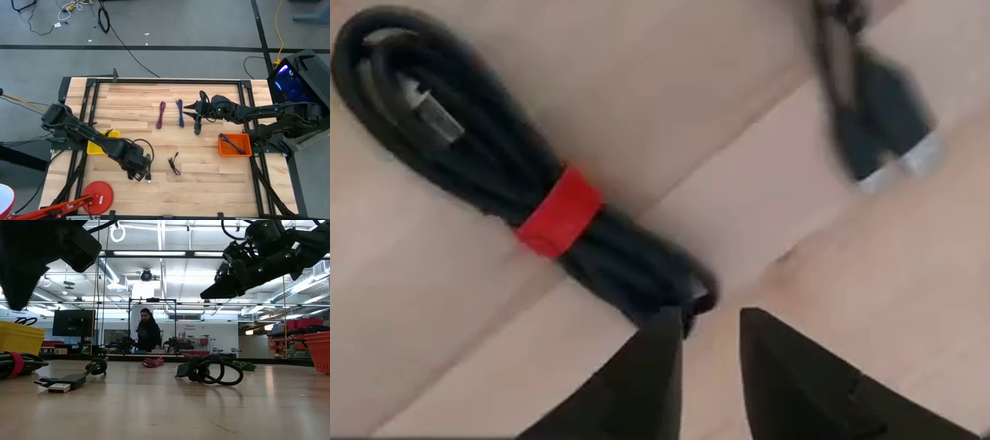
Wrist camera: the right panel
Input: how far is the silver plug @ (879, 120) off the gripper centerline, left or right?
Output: It comes to 6.0 centimeters to the right.
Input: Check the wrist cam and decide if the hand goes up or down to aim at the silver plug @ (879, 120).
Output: Looks like up.
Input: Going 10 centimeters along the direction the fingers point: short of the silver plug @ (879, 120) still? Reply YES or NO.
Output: NO
